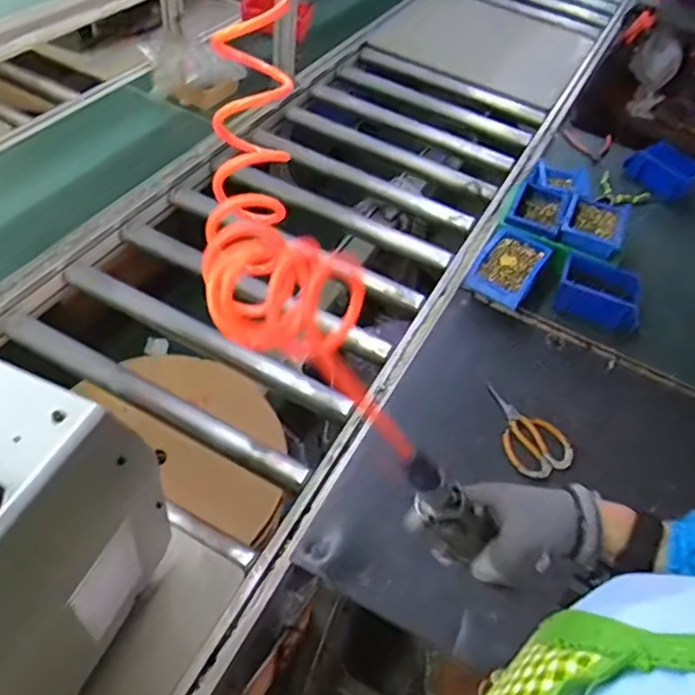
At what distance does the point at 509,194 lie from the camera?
137.0 centimetres

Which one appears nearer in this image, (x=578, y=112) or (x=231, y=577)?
(x=231, y=577)

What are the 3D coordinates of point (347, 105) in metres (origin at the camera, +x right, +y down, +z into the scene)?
(-0.001, -0.668, 1.691)

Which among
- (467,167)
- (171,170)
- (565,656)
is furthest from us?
(467,167)

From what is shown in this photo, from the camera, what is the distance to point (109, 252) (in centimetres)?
119.9

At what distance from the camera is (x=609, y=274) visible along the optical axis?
114.5cm

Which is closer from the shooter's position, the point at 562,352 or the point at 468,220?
the point at 562,352

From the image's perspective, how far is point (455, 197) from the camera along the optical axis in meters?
1.505

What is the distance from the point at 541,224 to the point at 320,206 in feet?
1.489

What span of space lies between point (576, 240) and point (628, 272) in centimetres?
11.3

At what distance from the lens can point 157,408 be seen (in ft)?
3.161

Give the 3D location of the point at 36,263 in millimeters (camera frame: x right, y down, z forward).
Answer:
(-535, -144, 1052)

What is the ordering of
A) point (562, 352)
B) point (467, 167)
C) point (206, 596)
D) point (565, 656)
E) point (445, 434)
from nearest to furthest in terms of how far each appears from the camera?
point (565, 656) < point (206, 596) < point (445, 434) < point (562, 352) < point (467, 167)

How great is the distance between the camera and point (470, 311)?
3.724 feet

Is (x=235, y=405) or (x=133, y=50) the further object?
(x=133, y=50)

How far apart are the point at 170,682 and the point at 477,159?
1.279 m

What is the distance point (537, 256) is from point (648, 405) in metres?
0.332

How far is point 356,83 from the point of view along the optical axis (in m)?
1.775

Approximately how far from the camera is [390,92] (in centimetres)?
174.1

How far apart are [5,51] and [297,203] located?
2.008 ft

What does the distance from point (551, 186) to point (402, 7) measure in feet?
5.427

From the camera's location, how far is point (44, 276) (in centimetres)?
106.9

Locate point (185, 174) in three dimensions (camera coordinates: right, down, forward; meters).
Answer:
(-0.351, -0.377, 1.331)
